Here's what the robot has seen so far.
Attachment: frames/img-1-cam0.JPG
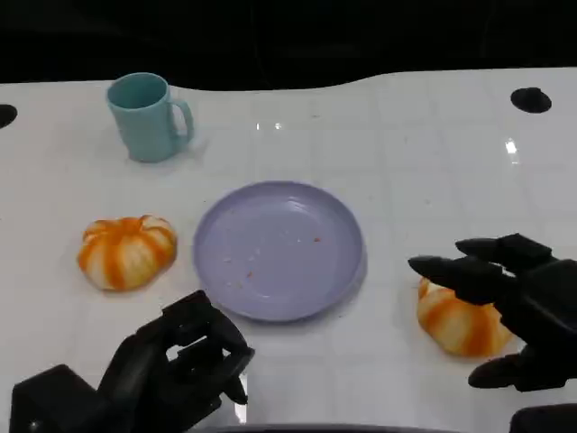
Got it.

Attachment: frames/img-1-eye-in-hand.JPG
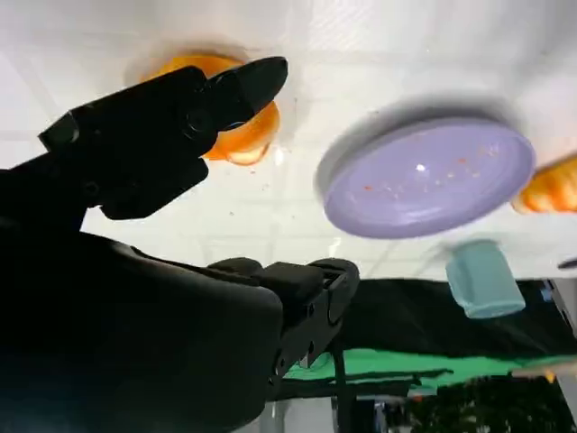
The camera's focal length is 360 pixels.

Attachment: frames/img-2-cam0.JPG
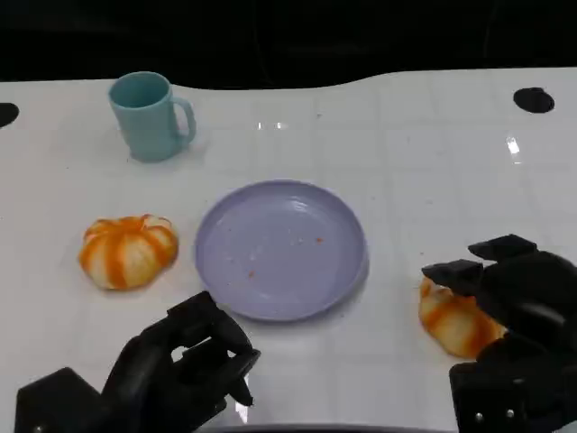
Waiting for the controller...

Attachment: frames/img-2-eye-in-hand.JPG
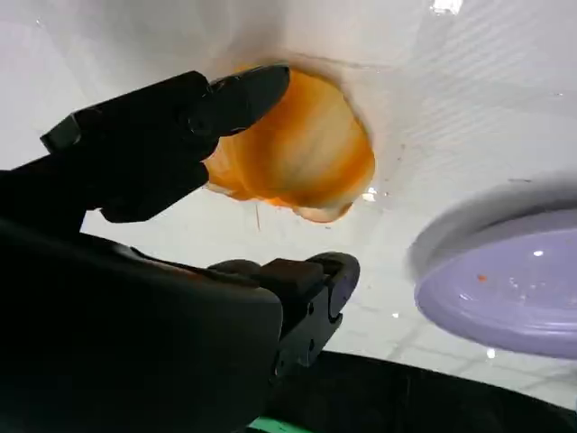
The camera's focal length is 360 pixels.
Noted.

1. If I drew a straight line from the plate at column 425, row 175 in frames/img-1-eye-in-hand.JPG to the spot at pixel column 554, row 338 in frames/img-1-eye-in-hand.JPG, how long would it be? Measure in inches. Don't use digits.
thirty-six inches
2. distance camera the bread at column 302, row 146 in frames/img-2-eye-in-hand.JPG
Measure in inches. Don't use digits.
seven inches
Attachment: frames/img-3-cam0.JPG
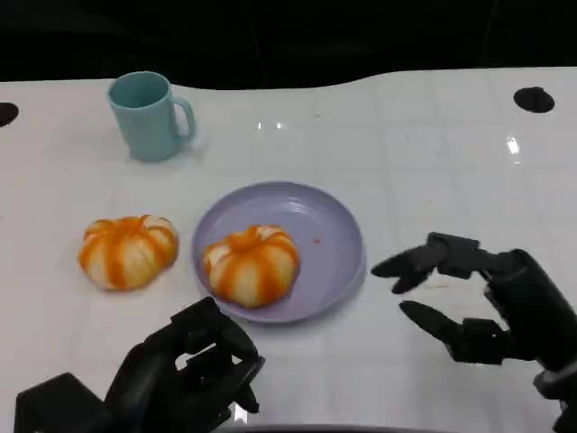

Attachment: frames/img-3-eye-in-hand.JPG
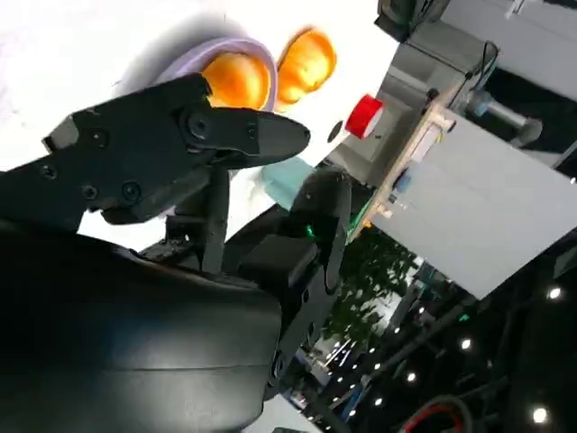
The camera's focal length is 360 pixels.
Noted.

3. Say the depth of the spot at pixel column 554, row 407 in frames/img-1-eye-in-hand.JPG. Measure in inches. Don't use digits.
one hundred twenty inches
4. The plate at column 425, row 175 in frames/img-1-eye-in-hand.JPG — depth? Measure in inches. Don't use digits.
fourteen inches
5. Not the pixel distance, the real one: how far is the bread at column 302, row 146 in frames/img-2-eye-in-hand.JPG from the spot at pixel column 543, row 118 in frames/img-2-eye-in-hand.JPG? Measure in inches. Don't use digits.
four inches
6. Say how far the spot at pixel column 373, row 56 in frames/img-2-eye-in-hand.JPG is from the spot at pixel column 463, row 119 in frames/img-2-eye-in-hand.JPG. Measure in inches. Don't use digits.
two inches
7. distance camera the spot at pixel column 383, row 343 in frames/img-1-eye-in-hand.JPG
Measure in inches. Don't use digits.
thirty-three inches
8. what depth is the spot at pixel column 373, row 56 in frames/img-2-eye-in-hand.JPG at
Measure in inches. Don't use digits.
six inches
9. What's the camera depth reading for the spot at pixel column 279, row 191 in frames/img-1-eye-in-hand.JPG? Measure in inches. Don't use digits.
fourteen inches
